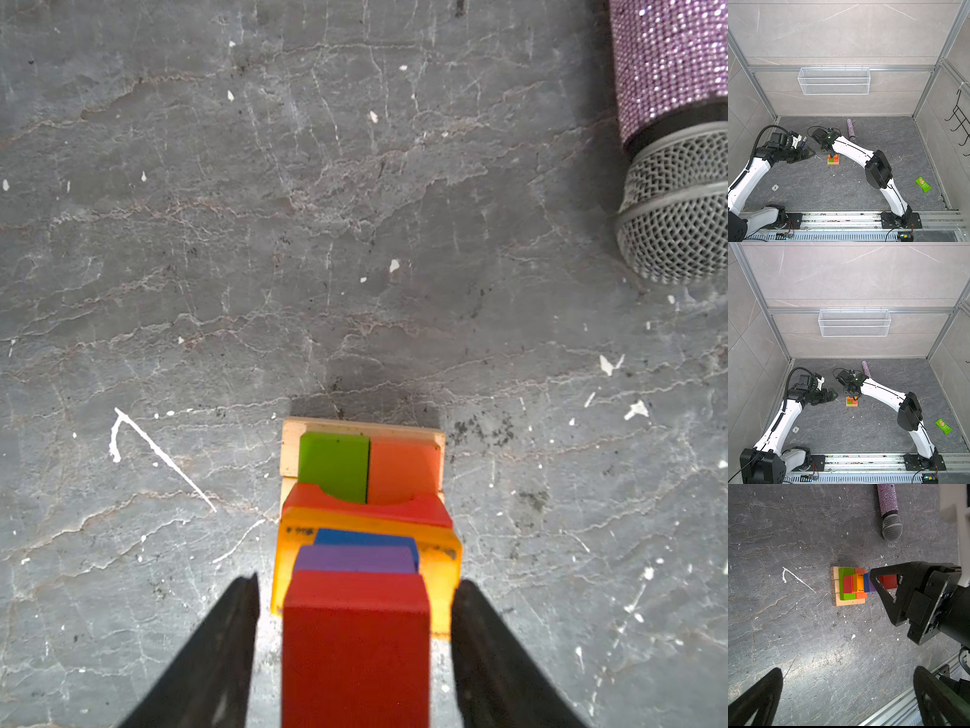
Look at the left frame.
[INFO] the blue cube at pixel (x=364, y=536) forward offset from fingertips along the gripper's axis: 1 inch.
